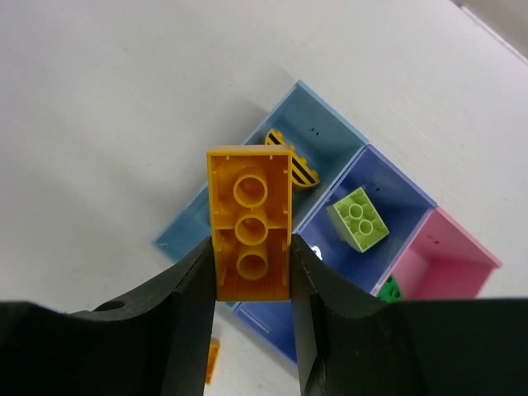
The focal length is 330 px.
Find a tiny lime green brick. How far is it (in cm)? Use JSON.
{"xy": [358, 223], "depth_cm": 28.0}
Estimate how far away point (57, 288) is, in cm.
27.4
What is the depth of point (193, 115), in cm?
31.3
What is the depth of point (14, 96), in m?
0.288
